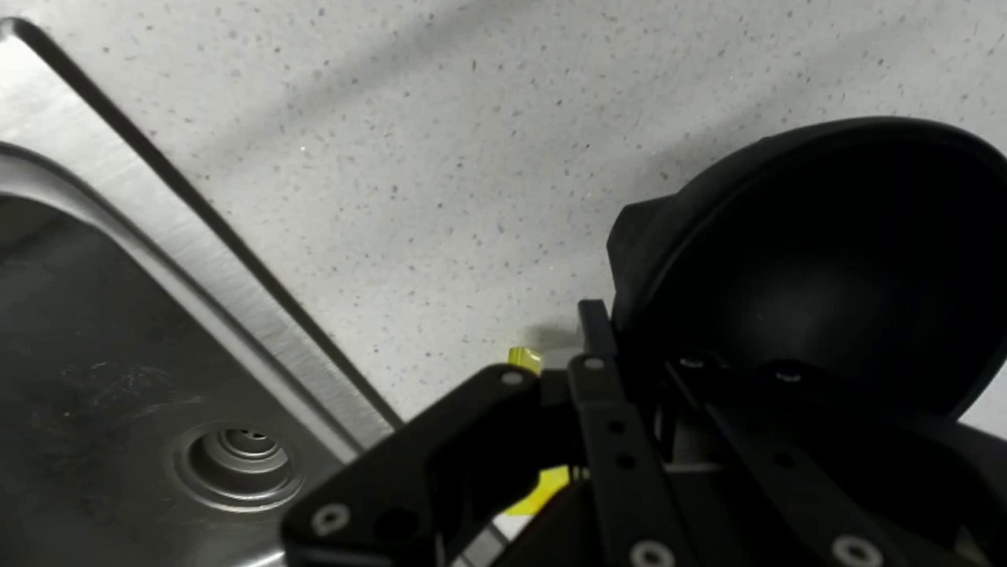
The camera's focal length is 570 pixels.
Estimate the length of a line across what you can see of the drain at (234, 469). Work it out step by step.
Real size ≈ 10.5 cm
Endpoints: (175, 469), (296, 469)
Apparent size = 296 - 175 = 121 px
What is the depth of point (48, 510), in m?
0.510
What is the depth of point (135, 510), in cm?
53.1
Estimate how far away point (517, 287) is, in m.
0.291
